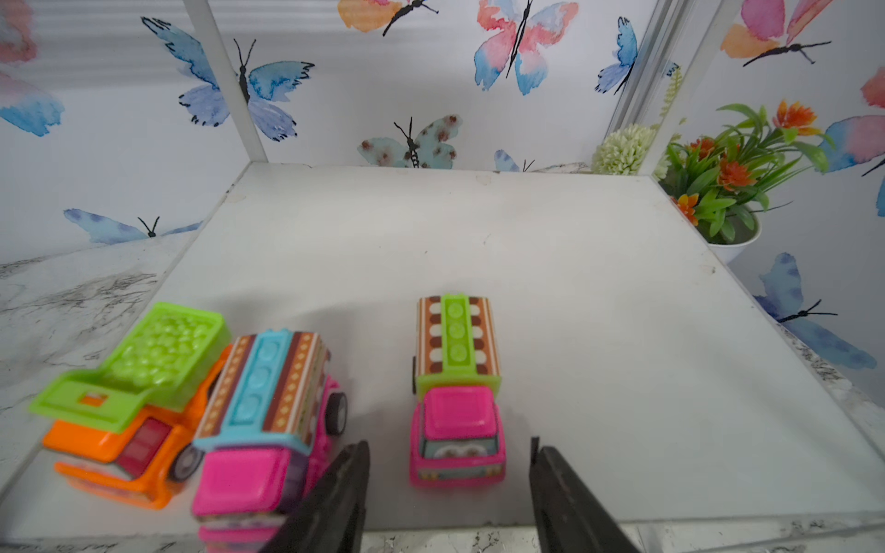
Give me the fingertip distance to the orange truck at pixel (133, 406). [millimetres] About 85mm straight-line.
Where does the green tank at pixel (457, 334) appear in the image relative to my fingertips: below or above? The green tank at pixel (457, 334) appears above the fingertips in the image.
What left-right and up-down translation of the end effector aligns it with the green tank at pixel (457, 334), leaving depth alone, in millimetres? 3mm right and 32mm up.
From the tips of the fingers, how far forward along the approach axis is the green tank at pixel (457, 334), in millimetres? 16mm more.
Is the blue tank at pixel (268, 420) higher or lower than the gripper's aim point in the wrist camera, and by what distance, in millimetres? Looks like 25mm up.
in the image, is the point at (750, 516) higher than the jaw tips No.
